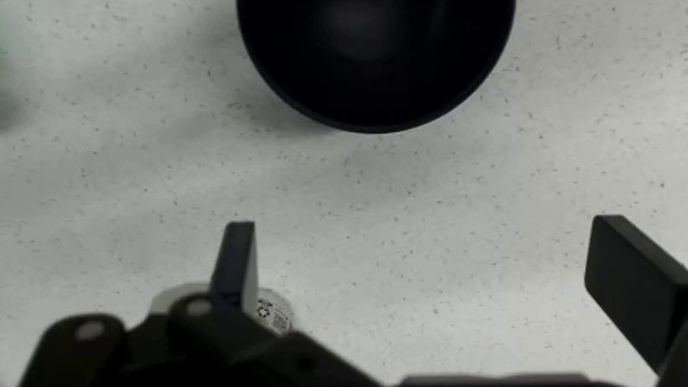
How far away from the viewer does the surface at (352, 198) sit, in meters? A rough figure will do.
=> 0.40 m
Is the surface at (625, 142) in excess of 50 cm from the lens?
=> nope
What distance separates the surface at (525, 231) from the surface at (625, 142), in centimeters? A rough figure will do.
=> 8 cm
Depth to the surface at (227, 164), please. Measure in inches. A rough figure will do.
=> 15 in
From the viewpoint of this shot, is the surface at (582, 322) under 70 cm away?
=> yep
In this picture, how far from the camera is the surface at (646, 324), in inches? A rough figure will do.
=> 5 in
